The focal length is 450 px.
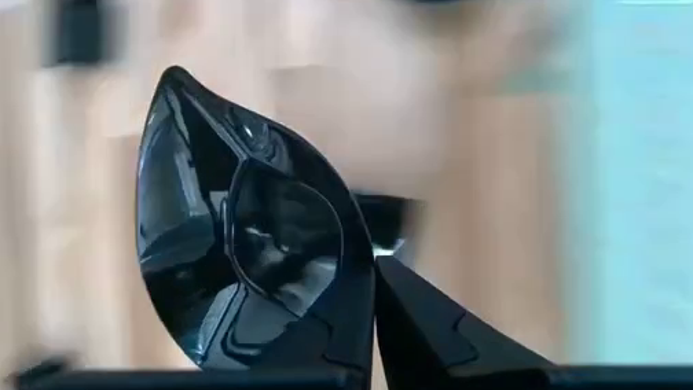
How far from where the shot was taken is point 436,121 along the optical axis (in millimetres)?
330

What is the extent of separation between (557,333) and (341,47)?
0.855 feet

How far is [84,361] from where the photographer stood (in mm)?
364

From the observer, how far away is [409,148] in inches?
13.08

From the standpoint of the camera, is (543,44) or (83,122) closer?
(543,44)

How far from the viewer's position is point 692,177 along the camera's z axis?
1.012ft

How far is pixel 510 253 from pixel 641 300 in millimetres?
93

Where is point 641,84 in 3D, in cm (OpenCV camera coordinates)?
(20.4, -7.7, 31.2)

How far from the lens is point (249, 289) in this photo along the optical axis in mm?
112

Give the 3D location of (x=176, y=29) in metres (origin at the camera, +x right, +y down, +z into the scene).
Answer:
(-0.136, -0.133, 0.353)

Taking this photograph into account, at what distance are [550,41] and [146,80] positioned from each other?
1.014 ft

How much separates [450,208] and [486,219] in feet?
0.087

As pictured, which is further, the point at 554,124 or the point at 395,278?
the point at 554,124

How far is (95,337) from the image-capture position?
36.3cm

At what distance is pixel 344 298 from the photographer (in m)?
0.080

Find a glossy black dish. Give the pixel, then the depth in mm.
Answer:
[242,239], 113 mm

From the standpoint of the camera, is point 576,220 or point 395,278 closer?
point 395,278

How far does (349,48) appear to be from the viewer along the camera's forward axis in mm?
337
